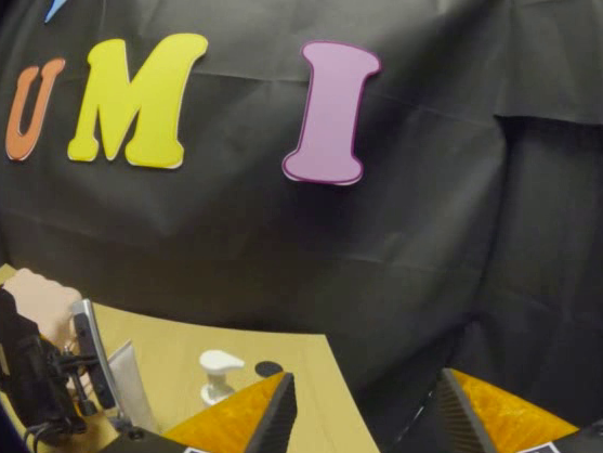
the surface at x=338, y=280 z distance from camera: 78.3 centimetres
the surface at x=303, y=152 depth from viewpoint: 71.0 centimetres
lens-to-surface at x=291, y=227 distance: 74.7 centimetres
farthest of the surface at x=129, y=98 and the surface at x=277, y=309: the surface at x=277, y=309
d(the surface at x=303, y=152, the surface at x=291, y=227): 17.7 centimetres
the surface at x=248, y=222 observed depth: 73.2 centimetres
